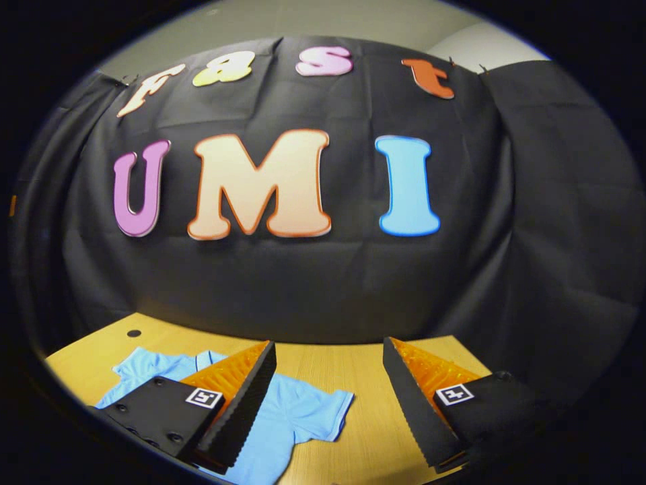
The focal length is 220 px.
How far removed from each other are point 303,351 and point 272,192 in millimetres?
453

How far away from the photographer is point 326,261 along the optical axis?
1.691ft

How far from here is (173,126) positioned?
44.3 cm

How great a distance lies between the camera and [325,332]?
0.54 metres

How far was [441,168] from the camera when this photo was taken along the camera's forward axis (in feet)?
1.72

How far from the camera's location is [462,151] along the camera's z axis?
0.53 m

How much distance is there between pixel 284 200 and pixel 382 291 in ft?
1.16

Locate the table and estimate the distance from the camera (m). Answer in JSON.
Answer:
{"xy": [317, 361], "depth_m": 0.436}

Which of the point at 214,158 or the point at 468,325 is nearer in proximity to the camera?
the point at 214,158

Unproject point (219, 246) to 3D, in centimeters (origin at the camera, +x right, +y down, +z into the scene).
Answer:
(-26.5, 0.9, 50.8)

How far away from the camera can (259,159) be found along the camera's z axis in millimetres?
498

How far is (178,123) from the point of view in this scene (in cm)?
44.4

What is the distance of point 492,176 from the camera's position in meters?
0.53

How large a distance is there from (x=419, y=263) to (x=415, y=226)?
0.361 feet

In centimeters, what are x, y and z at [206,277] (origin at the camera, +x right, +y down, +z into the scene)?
(-31.8, 10.4, 51.8)

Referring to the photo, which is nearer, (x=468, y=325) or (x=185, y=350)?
(x=185, y=350)

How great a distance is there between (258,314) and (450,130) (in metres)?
0.87
